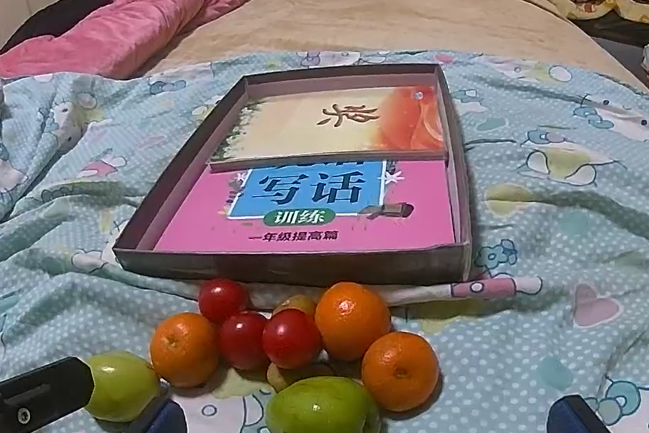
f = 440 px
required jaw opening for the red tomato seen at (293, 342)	2.8 cm.
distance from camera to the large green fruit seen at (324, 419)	18.0 cm.
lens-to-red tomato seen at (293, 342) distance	20.4 cm.
